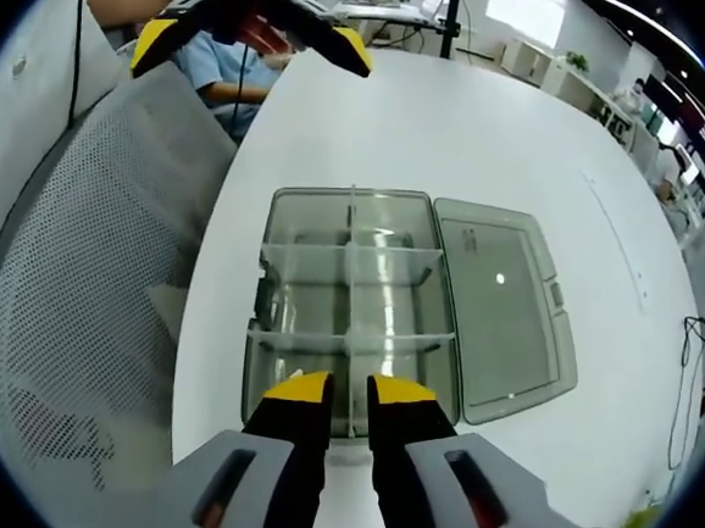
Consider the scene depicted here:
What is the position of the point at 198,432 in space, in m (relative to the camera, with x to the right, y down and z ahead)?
(-0.113, 0.125, 0.134)

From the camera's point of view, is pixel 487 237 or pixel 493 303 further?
pixel 487 237

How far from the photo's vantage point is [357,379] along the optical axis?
0.534ft

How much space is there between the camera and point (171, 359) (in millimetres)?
183

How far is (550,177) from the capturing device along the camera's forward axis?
0.943 ft

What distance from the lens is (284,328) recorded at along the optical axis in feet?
0.59

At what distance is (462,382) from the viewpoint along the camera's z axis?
12.4 cm

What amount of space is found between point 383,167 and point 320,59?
43.1 centimetres

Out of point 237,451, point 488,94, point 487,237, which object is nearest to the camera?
point 237,451

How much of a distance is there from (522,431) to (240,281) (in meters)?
0.26

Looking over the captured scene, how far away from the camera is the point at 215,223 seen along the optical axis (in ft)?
0.73

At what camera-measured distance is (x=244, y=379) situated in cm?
11.8

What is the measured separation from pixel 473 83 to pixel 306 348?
0.63m

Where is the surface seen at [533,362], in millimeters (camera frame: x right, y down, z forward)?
(134, 74, 146)

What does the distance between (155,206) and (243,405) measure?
201mm

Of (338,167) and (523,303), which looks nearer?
(523,303)

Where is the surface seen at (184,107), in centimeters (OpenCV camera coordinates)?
(-18.4, -17.0, 19.9)

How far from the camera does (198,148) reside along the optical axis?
0.755ft

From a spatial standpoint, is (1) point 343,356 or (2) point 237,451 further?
(1) point 343,356

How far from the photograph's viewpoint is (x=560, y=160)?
1.045 feet

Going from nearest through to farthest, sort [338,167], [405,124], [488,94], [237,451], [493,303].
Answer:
[237,451] < [493,303] < [338,167] < [405,124] < [488,94]

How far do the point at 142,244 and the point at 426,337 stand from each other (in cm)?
24.3

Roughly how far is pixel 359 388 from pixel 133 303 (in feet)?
0.65
